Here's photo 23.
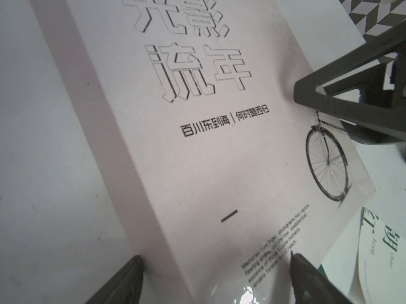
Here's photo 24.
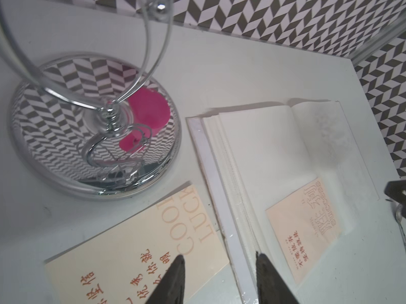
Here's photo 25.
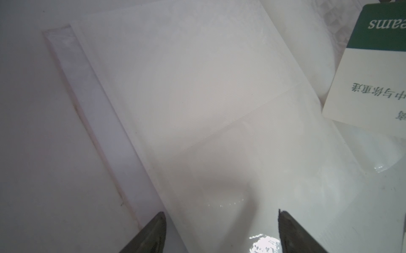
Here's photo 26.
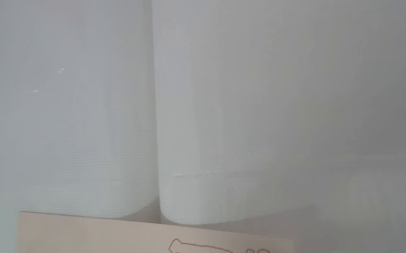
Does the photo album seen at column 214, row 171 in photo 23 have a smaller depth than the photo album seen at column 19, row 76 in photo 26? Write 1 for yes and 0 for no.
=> 1
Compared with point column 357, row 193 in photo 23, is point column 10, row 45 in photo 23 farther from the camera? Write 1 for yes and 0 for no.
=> 0
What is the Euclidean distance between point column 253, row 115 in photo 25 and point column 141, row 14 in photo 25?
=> 0.140 m.
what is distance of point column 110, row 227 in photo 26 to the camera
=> 0.171 m.
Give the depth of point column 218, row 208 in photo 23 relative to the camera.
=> 0.092 m.
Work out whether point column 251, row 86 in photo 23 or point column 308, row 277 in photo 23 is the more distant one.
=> Point column 251, row 86 in photo 23.
